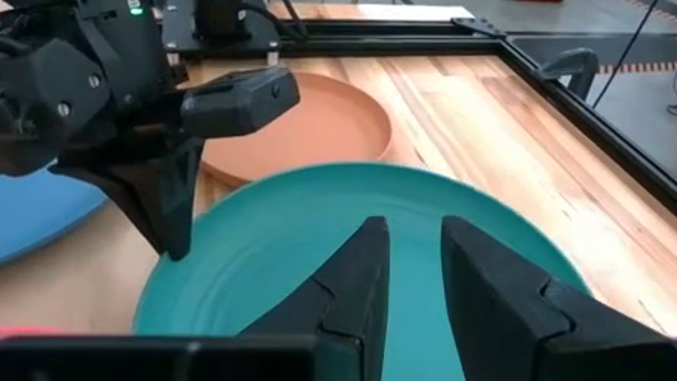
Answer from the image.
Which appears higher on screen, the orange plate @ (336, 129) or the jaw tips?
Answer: The orange plate @ (336, 129).
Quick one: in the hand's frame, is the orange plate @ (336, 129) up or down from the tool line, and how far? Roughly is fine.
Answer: 0.09 m down.
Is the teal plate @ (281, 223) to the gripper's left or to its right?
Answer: Left.
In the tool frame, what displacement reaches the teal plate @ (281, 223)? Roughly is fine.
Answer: 0.08 m left, 0.11 m down and 0.20 m forward.
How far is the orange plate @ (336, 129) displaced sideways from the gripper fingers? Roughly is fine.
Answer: 0.05 m left.
